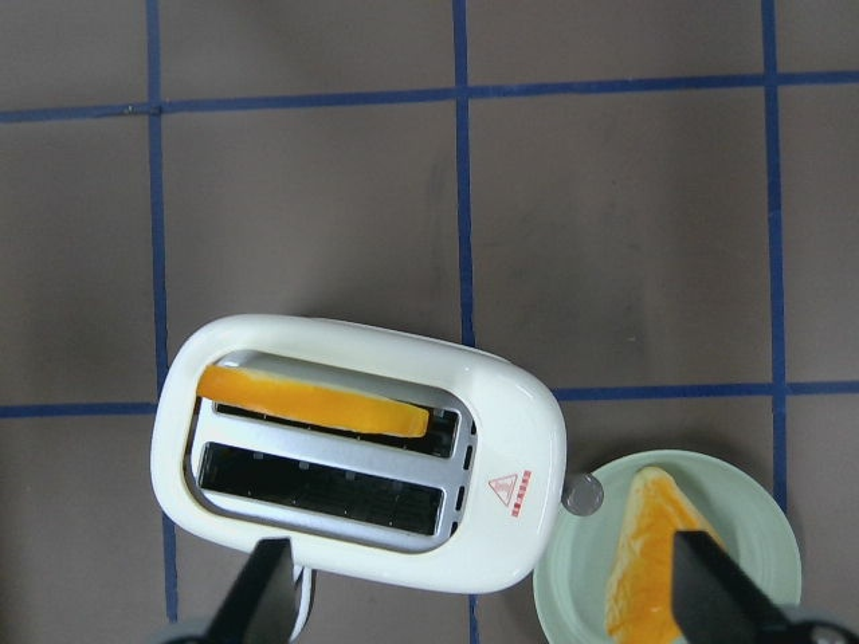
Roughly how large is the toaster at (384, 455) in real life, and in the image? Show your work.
True size ≈ 21.8 cm
Opposite edges: (157, 410), (559, 490)
Size in the image = √((559 − 157)² + (490 − 410)²) = 410 px
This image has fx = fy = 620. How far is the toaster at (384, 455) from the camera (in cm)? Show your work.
Depth = focal length × true size ÷ size in the image = 620 × 21.8 ÷ 410 = 33.0 cm
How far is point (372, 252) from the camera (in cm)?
49.1
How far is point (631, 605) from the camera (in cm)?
44.9
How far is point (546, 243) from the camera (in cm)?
48.6
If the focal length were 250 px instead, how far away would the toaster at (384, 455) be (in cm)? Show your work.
Depth = focal length × true size ÷ size in the image = 250 × 21.8 ÷ 410 = 13.3 cm
